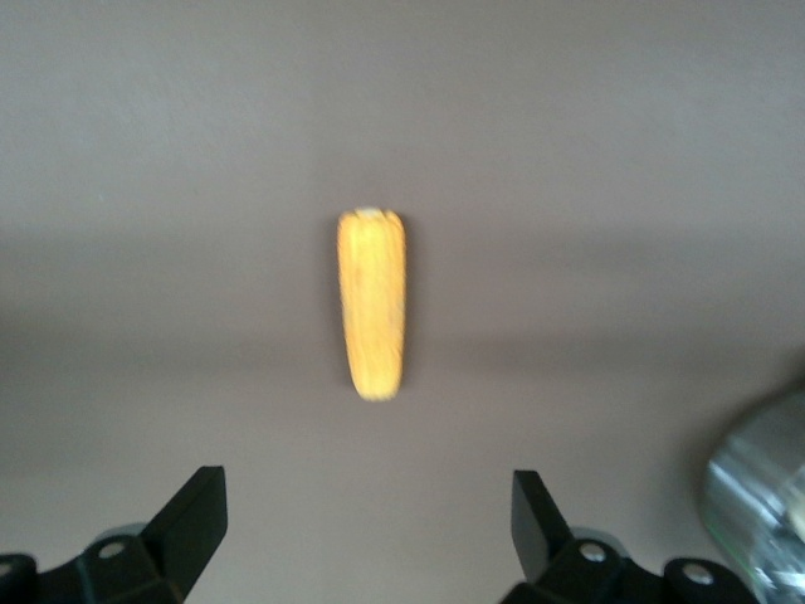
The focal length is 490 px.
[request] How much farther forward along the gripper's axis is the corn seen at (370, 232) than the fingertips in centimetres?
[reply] 20.8
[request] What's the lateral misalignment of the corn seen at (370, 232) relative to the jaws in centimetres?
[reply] left by 1.3
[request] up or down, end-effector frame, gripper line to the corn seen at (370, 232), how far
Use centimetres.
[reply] up by 8.9
